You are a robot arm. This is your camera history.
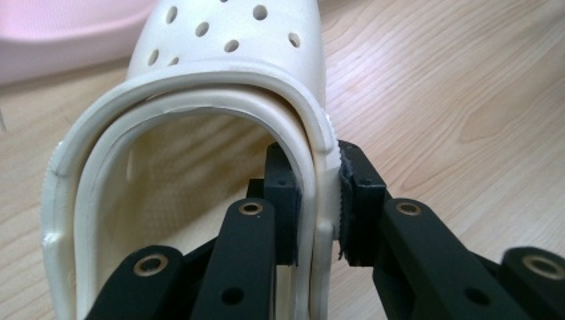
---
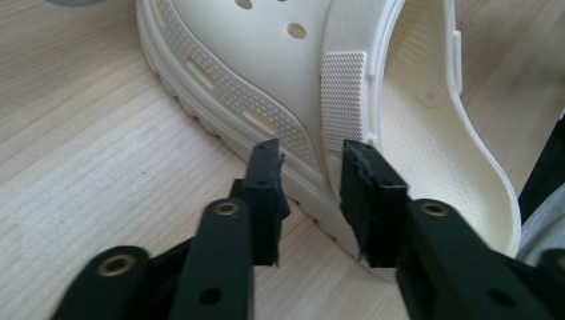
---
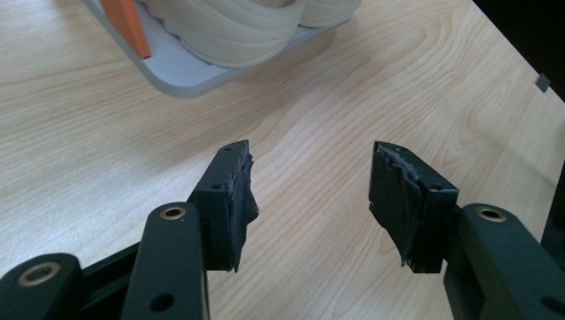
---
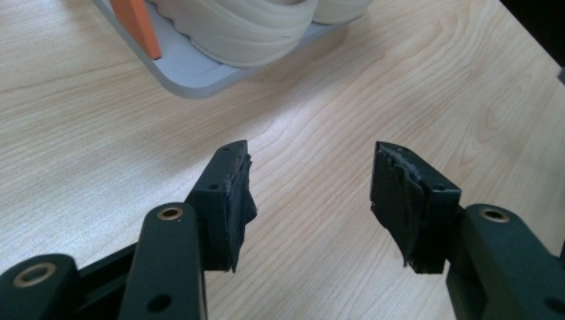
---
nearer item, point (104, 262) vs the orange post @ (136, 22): Point (104, 262).
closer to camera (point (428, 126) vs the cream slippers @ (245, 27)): The cream slippers @ (245, 27).
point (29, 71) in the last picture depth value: 0.16 m.
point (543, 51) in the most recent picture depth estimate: 0.45 m.
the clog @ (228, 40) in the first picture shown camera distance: 0.10 m.
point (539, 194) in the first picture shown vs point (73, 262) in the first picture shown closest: Point (73, 262) in the first picture shown.
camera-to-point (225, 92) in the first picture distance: 0.08 m.
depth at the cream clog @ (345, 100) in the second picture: 0.11 m.
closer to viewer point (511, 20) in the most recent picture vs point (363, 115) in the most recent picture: Point (363, 115) in the most recent picture.
